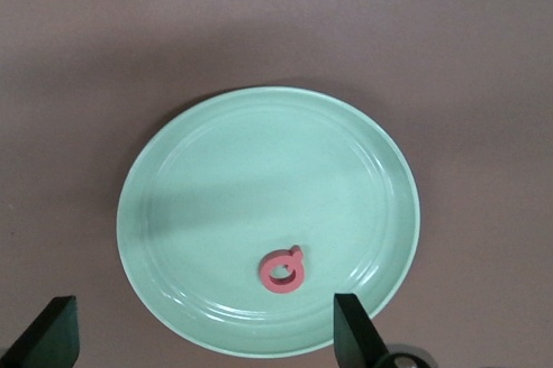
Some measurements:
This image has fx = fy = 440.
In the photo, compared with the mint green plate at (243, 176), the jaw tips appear lower.
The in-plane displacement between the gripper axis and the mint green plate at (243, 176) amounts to 18 millimetres right and 23 millimetres up.
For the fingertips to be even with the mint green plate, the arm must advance 133 millimetres.
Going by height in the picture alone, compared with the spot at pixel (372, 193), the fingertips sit lower.
